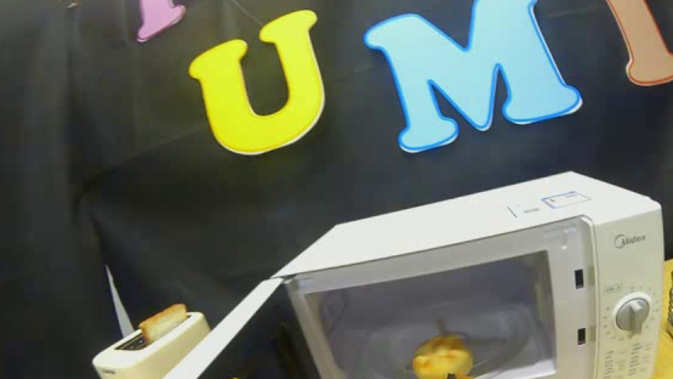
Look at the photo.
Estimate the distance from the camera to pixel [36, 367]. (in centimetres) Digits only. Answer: 60.8
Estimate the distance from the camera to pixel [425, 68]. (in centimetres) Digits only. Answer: 68.7
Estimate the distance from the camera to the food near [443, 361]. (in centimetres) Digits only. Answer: 37.9
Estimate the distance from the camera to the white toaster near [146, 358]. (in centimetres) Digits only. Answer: 44.8
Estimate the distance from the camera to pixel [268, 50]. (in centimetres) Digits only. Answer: 77.8
